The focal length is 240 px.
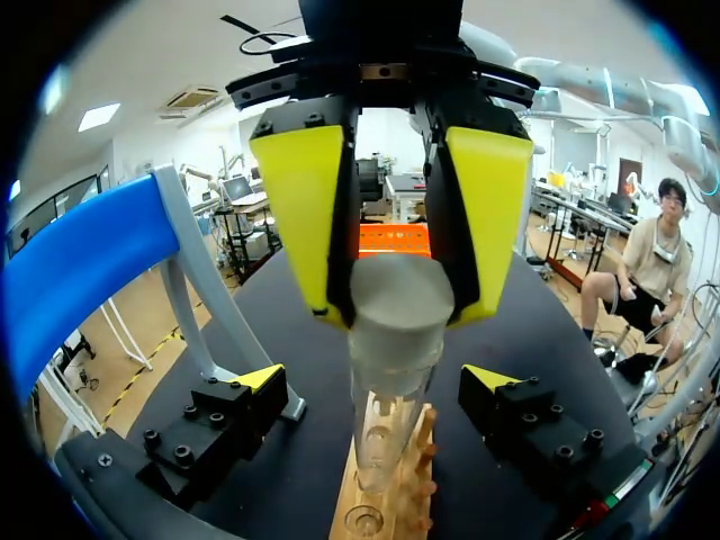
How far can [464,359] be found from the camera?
0.976 ft

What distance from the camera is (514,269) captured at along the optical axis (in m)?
0.51

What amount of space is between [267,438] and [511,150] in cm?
31.1

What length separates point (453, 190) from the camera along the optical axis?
0.07 metres

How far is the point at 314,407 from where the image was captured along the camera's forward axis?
9.67 inches

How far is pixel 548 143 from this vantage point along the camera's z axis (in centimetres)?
364.0

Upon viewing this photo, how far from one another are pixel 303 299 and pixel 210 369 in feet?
0.72

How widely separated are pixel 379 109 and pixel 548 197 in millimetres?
3779

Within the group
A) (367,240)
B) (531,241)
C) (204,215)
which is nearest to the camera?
(367,240)

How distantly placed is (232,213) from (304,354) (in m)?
1.73

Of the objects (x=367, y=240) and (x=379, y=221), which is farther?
(x=379, y=221)

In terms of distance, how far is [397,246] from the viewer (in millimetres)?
528

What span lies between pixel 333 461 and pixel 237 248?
2410mm

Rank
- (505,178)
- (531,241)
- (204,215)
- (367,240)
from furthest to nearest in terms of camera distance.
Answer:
(204,215)
(531,241)
(367,240)
(505,178)

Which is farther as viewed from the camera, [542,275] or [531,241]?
[531,241]

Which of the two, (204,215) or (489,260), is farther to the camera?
(204,215)

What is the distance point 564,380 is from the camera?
229mm

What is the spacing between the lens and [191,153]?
3525mm

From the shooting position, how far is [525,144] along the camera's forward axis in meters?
0.07

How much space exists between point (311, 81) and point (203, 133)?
6.20 meters

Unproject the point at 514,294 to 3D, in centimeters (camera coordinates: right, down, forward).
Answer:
(29.1, 2.6, 42.1)

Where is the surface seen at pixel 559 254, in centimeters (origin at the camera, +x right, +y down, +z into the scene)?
(244.1, -34.2, 237.3)

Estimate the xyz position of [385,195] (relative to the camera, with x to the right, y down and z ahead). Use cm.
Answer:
(23.2, -139.8, 370.5)
